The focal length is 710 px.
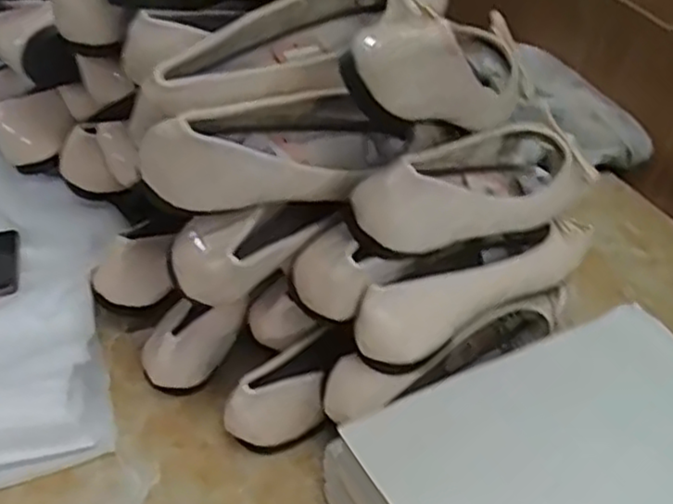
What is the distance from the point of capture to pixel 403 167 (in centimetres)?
40.1

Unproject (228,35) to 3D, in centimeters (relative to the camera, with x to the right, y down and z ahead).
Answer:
(-6.7, -13.4, 43.8)

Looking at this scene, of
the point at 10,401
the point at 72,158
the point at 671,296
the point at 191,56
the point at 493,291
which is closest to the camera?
the point at 191,56

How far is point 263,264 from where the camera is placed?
435 mm

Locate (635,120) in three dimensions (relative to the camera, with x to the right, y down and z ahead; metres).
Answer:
(0.362, -0.159, 0.860)

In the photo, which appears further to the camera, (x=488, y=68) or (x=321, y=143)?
(x=488, y=68)

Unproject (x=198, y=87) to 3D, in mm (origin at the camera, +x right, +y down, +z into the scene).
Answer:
(-82, -98, 423)

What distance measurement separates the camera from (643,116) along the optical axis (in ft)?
2.800

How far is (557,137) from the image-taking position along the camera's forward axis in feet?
1.753

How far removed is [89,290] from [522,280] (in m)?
0.326

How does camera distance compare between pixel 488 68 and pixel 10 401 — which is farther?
pixel 488 68

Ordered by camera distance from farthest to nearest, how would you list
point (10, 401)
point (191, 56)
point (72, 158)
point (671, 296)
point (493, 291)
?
point (671, 296), point (72, 158), point (493, 291), point (10, 401), point (191, 56)

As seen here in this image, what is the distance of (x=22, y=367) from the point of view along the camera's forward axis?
484 millimetres

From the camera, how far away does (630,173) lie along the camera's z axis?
34.30 inches

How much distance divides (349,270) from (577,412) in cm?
18.5

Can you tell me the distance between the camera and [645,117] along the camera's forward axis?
852 mm

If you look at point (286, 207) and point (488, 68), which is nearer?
point (286, 207)

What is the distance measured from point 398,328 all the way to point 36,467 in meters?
0.263

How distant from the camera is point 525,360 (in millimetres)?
471

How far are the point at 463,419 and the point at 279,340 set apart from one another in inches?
5.94

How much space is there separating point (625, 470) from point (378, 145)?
0.274 m

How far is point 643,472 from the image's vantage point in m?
0.467

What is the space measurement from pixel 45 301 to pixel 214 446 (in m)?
0.168
